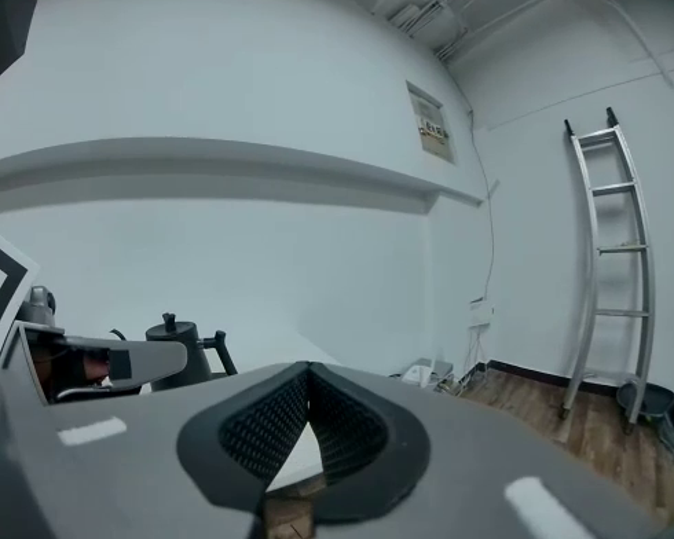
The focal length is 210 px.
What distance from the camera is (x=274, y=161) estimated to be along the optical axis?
0.756 metres

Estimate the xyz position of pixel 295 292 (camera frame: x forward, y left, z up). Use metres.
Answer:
(0.846, 0.173, -0.095)

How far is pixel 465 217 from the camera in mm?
1444

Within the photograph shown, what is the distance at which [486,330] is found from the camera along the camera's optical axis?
1.568 m

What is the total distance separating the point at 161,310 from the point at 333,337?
0.717m

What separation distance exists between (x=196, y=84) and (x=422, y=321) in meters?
1.628

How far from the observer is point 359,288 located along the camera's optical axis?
3.338 ft

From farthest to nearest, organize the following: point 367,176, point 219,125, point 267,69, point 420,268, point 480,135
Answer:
point 480,135
point 420,268
point 367,176
point 267,69
point 219,125

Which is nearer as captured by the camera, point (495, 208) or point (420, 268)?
point (420, 268)

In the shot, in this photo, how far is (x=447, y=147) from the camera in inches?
50.63

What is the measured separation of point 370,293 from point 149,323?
967mm

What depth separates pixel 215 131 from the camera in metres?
0.523

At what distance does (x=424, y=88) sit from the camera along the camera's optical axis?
1.177m

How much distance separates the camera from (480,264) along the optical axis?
1.539 m

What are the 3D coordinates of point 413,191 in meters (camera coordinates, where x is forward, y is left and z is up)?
(1.244, -0.489, 0.487)

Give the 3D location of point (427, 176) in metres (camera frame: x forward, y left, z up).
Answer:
(1.078, -0.515, 0.516)

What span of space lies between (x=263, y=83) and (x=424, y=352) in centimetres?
168.0

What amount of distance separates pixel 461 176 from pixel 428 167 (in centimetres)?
43.0

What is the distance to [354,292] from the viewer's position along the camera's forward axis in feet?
3.277

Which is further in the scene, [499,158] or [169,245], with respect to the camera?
[499,158]

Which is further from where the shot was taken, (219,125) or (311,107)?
(311,107)

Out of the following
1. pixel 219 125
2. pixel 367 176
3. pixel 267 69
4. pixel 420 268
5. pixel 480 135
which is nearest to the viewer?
pixel 219 125

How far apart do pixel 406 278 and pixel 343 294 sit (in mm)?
443
